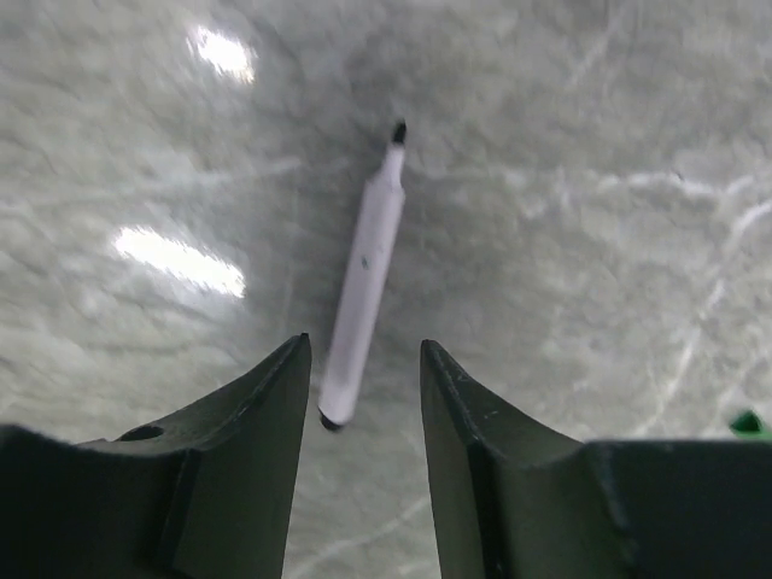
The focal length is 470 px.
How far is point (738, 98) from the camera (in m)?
0.16
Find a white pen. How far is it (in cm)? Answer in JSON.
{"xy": [379, 211], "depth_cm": 15.8}
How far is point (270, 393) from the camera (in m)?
0.10
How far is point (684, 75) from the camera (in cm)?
15.6
